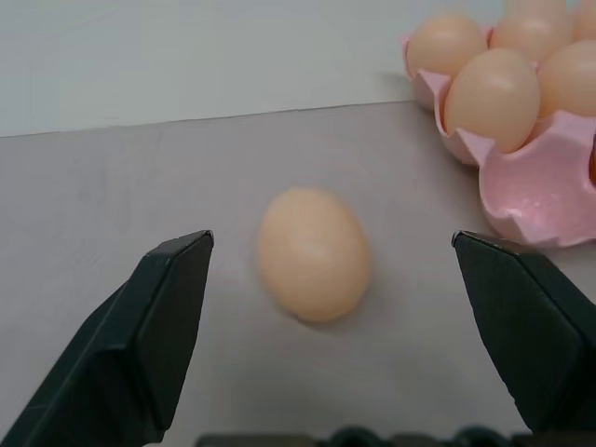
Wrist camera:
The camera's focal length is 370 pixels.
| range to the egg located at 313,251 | 11.5 cm |
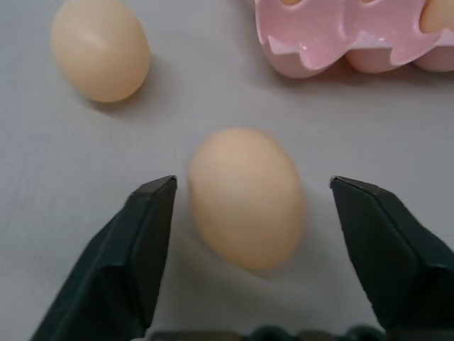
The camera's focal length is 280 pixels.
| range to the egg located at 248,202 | 8.5 cm |
